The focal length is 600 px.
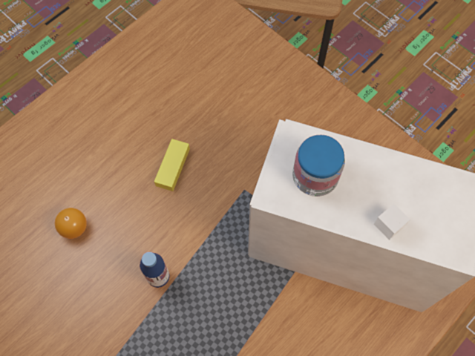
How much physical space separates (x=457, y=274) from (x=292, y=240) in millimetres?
323

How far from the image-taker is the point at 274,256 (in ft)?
4.49

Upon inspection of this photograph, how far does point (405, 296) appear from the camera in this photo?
1310 millimetres

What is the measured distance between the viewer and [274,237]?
48.86 inches

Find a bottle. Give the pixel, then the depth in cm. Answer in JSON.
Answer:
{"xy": [154, 269], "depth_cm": 129.9}

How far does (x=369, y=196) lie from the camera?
3.706 feet

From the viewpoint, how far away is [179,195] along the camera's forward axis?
59.14 inches

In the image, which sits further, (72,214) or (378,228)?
(72,214)

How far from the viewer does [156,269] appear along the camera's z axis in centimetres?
130.3

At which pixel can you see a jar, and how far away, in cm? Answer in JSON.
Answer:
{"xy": [318, 165], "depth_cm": 105.0}

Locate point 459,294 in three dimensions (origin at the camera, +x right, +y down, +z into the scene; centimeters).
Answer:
(52.0, 27.4, 139.9)

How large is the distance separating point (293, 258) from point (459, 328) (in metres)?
1.01

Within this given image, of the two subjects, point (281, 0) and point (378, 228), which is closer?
point (378, 228)

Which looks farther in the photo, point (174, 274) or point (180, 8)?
point (180, 8)

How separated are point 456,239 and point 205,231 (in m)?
0.61

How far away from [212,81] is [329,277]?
62.5cm

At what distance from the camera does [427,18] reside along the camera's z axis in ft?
8.38

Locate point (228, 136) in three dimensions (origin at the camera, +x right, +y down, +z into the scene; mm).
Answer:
(-24, -110, 1568)

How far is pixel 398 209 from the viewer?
1075 mm
